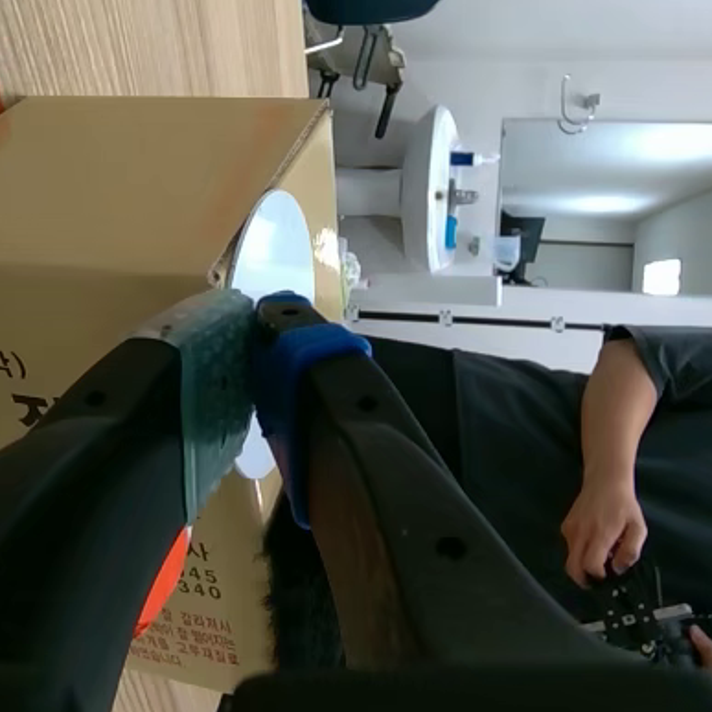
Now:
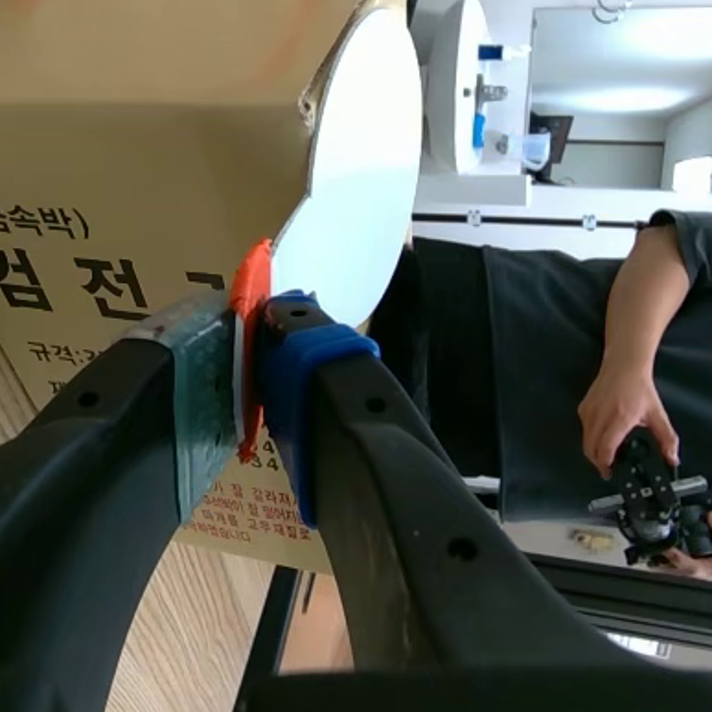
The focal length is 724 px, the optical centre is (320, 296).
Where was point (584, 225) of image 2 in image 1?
[552, 327]
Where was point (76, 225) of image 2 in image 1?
[14, 365]
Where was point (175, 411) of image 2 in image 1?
on the gripper
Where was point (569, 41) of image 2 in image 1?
[538, 148]
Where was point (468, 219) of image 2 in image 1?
[439, 319]
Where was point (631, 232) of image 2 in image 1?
[598, 338]
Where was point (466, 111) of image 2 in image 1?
[438, 213]
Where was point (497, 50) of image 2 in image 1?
[468, 157]
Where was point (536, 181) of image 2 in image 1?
[508, 281]
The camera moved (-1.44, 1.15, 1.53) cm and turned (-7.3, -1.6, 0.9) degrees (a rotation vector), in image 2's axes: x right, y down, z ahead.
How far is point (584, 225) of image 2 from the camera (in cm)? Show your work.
Same point in image 1: (552, 327)
Lens distortion: small
With the camera's turn undone = (552, 327) rotated by (7.3, 1.6, -0.9) degrees = (575, 231)
Shift in x = 575 − 584 = -9 px, too small to triangulate
Estimated depth ≈ 178.9 cm
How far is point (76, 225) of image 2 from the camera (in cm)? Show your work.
Same point in image 1: (14, 365)
Lens distortion: small
With the camera's turn undone = (14, 365) rotated by (7.3, 1.6, -0.9) degrees = (39, 277)
Shift in y = 277 − 225 = 52 px
Pixels from centre = 277 − 296 = -19 px
Depth = (focal length × move down − pixels from centre × move ahead) ÷ shift = (724 × 1.15 − (-19) × 1.53) ÷ 52 = (832.6 − (-29.07)) ÷ 52 = 861.67 ÷ 52 = 16.6 cm
